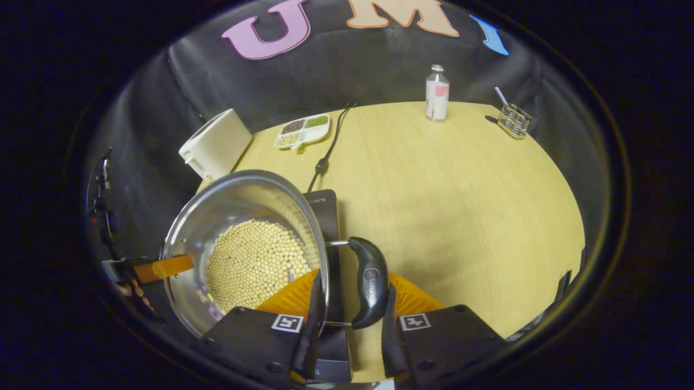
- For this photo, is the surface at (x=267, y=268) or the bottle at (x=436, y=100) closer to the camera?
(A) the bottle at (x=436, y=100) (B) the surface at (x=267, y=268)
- B
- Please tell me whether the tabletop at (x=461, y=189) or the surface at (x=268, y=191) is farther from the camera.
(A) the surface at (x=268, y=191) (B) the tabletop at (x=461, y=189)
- B
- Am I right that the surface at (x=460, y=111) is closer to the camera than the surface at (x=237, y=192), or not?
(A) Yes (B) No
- B
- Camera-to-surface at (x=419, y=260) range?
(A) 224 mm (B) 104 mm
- A
